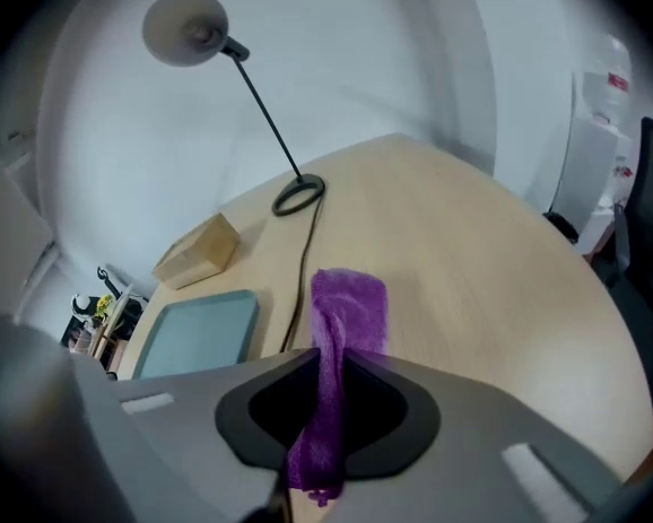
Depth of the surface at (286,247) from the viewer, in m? 0.276 m
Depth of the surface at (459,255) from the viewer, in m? 0.143 m
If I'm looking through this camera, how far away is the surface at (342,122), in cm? 59.3 cm
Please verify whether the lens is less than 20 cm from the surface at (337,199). Nope
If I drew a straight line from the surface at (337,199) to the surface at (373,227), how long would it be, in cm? 13.4 cm
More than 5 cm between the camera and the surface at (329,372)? Yep
